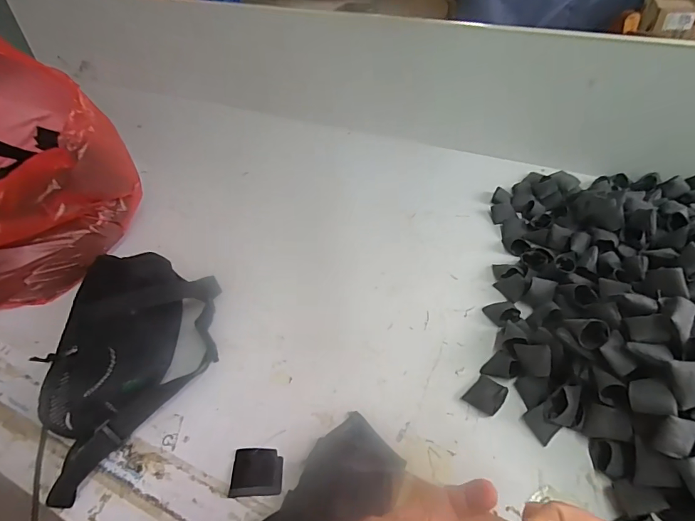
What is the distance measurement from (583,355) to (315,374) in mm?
315

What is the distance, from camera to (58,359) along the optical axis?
0.493 m

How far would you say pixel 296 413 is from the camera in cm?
48.8

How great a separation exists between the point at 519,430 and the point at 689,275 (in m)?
0.296

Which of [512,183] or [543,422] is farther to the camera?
[512,183]

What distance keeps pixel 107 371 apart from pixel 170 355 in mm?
73

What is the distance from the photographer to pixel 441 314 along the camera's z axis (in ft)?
1.911

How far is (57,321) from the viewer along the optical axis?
0.601 meters

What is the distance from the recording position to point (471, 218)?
732 mm

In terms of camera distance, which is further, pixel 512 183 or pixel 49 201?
pixel 512 183

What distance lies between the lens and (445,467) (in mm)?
432

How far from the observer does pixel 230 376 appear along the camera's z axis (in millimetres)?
523

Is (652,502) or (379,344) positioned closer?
(652,502)

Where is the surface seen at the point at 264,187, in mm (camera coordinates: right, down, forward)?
(-182, -160, 895)

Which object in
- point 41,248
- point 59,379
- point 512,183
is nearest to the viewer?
point 59,379

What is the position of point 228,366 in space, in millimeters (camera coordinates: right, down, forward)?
(-155, 139, 533)

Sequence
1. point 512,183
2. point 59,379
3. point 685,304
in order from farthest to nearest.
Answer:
point 512,183 > point 59,379 > point 685,304

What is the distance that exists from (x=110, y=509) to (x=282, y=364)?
230 millimetres

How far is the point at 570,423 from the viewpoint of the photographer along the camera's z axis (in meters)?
0.451

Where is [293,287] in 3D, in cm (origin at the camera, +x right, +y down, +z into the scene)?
(-8.5, 4.1, 63.5)

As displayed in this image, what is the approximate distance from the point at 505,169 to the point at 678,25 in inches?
63.95

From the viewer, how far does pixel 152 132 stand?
1418 millimetres

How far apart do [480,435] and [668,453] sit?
168 millimetres
